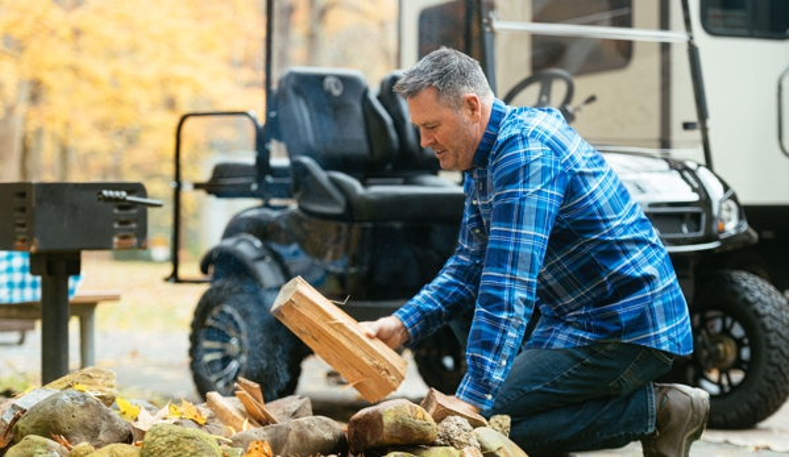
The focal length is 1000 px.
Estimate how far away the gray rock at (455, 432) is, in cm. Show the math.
Opposite edges: (435, 443), (479, 443)
Real size ≈ 11.8 cm
Apparent size = 479 - 435 = 44 px
Depth = focal length · real size / apparent size = 1000 · 11.8 / 44 = 268.2 cm
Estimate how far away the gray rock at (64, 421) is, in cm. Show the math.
Opposite edges: (13, 427), (131, 433)
Real size ≈ 33.0 cm
Apparent size = √((131 - 13)² + (433 - 427)²) = 118 px
Depth = focal length · real size / apparent size = 1000 · 33.0 / 118 = 279.7 cm
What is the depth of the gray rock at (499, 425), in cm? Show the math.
Opposite edges: (488, 424), (511, 424)
Real size ≈ 6.9 cm
Apparent size = 511 - 488 = 23 px
Depth = focal length · real size / apparent size = 1000 · 6.9 / 23 = 300.0 cm
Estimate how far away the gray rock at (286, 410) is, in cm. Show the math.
Opposite edges: (269, 413), (311, 402)
Real size ≈ 14.8 cm
Apparent size = √((311 - 269)² + (413 - 402)²) = 43 px
Depth = focal length · real size / apparent size = 1000 · 14.8 / 43 = 344.2 cm
